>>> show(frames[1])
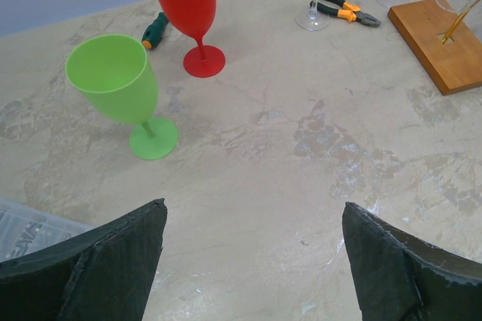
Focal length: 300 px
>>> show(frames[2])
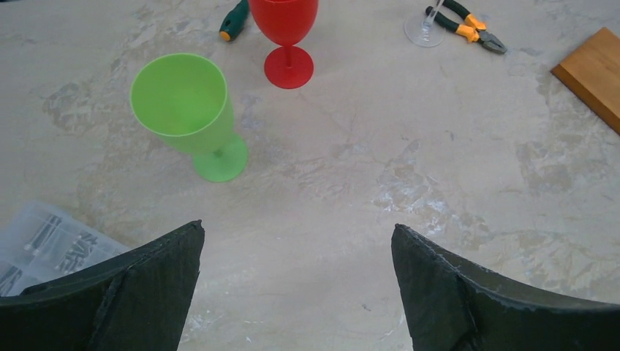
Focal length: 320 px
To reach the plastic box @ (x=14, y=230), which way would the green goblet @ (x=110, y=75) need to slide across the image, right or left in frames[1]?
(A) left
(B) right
A

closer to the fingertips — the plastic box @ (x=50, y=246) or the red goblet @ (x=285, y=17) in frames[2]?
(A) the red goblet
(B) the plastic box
A

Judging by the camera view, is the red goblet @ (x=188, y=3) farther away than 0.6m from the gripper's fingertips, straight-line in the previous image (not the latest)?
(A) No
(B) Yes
A

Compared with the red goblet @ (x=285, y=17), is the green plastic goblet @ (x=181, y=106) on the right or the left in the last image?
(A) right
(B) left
B

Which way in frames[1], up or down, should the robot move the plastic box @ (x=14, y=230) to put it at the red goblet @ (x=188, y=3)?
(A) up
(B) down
A

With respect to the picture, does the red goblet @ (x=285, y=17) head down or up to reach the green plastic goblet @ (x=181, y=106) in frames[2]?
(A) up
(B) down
B

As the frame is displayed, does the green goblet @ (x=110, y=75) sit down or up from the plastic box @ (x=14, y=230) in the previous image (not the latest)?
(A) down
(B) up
B

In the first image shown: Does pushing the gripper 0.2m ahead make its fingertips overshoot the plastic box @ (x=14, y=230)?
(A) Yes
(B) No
A

